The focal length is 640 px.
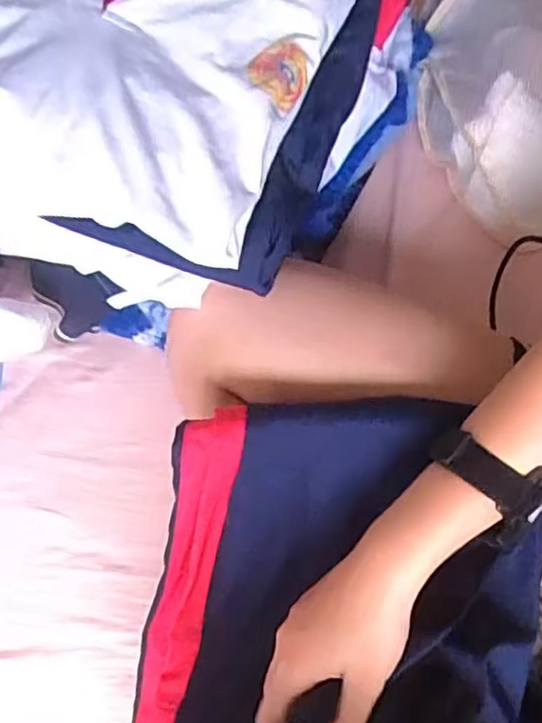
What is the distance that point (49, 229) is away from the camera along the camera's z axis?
1.660 feet

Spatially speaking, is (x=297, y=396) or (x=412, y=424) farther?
(x=297, y=396)

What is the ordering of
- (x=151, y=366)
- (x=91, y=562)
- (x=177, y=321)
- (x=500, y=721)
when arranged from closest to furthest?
(x=500, y=721) < (x=177, y=321) < (x=91, y=562) < (x=151, y=366)

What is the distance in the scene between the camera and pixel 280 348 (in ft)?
1.50

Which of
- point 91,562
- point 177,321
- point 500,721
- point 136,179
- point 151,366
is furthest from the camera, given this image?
point 151,366

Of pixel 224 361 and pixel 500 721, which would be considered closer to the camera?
pixel 500 721

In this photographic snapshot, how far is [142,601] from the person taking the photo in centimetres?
52.8

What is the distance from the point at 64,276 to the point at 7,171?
12.4cm

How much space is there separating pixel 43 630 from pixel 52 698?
0.05 metres

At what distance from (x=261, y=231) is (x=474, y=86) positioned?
0.870ft

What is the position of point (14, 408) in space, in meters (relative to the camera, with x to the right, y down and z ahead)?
(-0.235, 0.047, 0.624)

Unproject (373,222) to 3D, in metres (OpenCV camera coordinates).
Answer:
(0.102, -0.132, 0.649)

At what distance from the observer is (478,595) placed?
403mm

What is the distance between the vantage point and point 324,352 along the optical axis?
17.94 inches

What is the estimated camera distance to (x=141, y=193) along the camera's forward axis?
1.426 ft

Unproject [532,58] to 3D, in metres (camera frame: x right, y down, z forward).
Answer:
(0.226, -0.256, 0.576)

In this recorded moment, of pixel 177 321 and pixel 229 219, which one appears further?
pixel 177 321

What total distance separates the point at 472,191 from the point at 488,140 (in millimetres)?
43

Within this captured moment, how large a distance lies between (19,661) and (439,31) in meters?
0.66

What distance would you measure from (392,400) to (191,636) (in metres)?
0.22

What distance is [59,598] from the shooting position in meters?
0.53

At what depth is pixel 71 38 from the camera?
0.47 m

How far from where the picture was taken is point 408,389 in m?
0.45
